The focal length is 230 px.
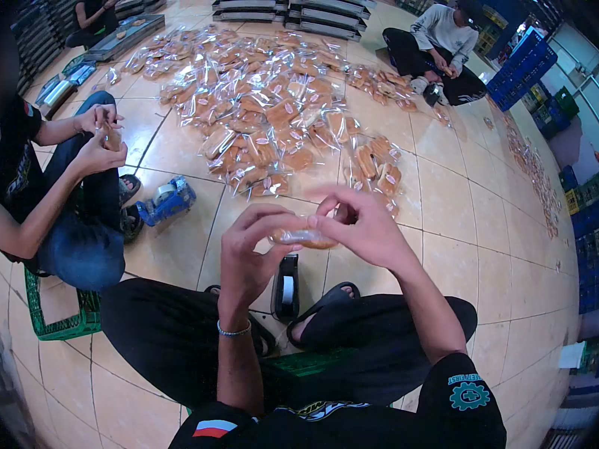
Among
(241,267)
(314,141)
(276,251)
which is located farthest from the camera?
(314,141)

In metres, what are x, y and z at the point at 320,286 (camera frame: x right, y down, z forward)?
(0.068, 0.200, 0.726)

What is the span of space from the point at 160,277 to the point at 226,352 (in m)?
0.509

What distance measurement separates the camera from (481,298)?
32.56 inches

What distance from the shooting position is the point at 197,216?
71.7cm

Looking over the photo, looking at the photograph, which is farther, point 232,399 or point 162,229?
point 162,229

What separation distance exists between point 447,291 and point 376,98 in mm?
1036

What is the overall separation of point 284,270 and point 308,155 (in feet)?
1.476

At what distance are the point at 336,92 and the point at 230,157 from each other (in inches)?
23.12

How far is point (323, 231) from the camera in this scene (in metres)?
0.265

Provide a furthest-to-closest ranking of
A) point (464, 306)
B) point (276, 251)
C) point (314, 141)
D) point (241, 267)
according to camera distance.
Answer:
point (314, 141) > point (464, 306) > point (276, 251) > point (241, 267)

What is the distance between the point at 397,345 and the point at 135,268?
32.23 inches

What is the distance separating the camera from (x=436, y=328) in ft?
0.882

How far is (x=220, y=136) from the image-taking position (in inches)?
30.37

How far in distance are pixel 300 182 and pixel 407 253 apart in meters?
0.611

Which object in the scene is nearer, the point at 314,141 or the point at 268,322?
the point at 268,322

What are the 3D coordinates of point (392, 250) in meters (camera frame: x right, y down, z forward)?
(0.108, 0.030, 0.249)

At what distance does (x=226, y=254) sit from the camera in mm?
253

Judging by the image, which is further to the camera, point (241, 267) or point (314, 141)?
point (314, 141)

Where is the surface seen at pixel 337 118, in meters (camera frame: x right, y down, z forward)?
(0.161, -0.450, 0.892)

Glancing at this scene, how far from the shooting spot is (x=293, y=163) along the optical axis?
82.5 cm

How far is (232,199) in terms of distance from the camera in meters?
0.753

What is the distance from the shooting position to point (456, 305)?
0.414m
